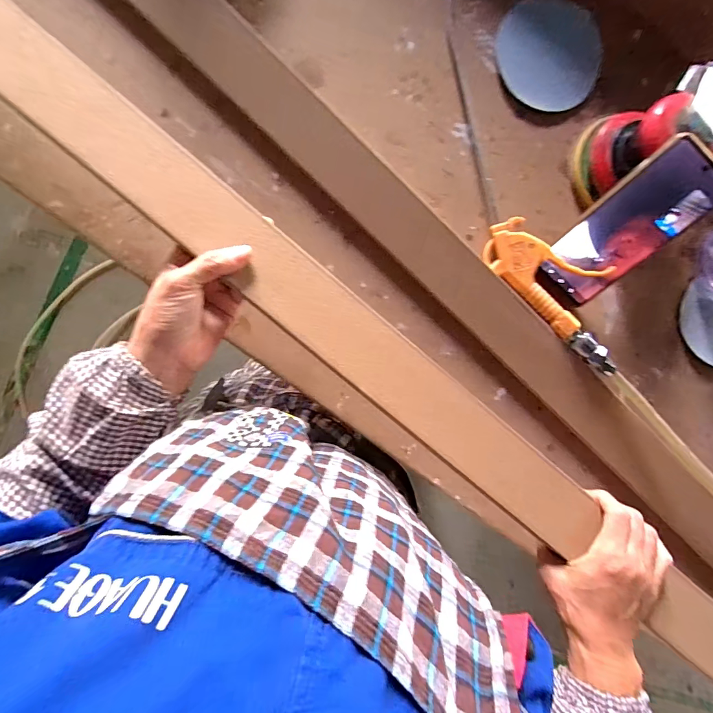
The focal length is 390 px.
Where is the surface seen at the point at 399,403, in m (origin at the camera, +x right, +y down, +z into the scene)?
(0.036, 0.038, 0.329)

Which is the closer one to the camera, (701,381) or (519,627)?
(519,627)

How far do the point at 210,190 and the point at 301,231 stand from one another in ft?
0.32

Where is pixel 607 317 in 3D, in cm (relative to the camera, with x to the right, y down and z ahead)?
(28.8, -4.5, 44.7)

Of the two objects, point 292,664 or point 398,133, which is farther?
point 398,133

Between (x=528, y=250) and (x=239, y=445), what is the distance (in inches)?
13.09

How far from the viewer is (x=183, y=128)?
36.1cm

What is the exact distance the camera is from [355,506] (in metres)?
0.25

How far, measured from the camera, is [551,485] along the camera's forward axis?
0.35 meters

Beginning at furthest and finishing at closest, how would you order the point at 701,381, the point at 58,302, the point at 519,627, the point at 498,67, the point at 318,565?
the point at 58,302 > the point at 701,381 > the point at 498,67 > the point at 519,627 > the point at 318,565

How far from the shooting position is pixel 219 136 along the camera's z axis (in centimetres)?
37.1

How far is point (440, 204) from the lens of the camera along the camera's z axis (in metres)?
0.41

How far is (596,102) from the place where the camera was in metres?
0.43

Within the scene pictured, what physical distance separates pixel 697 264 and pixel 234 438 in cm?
53.8

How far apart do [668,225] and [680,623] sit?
38.3 cm

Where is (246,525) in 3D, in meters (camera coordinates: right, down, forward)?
(-0.056, 0.086, 0.205)

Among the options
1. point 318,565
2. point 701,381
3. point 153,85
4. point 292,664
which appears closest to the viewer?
point 292,664

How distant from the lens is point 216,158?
0.37m

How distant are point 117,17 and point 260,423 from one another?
0.39m

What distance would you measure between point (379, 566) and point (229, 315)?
0.758ft

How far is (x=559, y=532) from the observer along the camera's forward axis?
35.1 centimetres

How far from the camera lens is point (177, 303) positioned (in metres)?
0.28

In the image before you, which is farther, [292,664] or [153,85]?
[153,85]
